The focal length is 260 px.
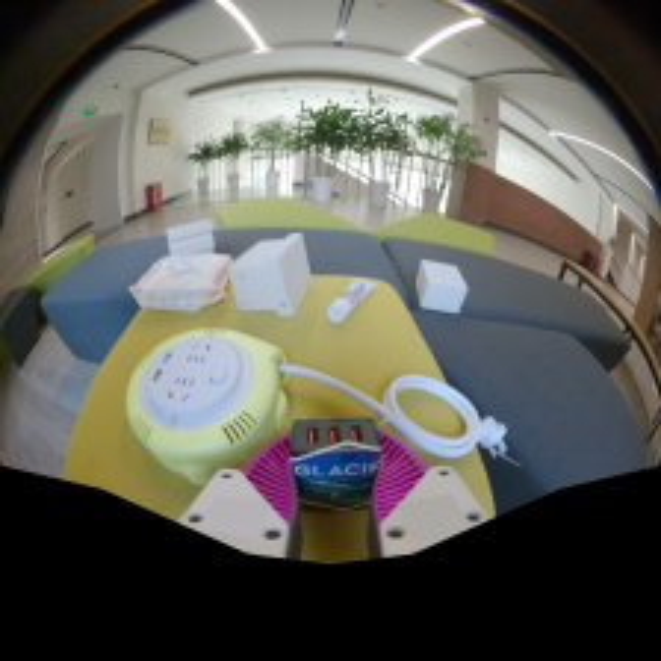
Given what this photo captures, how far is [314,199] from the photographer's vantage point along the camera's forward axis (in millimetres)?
3665

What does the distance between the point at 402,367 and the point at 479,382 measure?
14.2 centimetres

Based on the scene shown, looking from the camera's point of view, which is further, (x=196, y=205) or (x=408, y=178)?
(x=408, y=178)

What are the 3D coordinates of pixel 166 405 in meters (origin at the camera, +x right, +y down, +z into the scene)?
(-0.116, 0.054, 0.150)

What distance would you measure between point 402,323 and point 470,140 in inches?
180.96

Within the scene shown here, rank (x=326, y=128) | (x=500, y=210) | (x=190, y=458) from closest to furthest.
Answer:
(x=190, y=458) < (x=326, y=128) < (x=500, y=210)

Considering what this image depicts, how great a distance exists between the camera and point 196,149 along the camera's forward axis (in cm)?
433.0

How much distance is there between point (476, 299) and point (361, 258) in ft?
1.007

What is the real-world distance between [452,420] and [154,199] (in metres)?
5.610

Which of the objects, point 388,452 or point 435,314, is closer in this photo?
point 388,452

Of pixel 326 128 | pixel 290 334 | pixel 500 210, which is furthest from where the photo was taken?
pixel 500 210

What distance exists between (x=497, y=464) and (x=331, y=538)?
0.210 metres

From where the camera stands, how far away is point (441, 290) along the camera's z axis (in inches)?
17.50

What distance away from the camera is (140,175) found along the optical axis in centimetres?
310.5

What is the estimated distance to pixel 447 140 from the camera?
2978 mm

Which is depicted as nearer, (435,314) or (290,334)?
(290,334)

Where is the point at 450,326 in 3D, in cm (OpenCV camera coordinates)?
(21.0, -0.7, 42.3)

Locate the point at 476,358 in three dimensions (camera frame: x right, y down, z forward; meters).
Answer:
(0.226, 0.045, 0.355)

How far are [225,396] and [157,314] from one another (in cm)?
24.8

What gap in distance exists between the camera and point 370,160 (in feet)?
12.509

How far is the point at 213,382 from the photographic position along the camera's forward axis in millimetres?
173

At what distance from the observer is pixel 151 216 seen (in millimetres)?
3341

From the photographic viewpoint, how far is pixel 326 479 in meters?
0.110
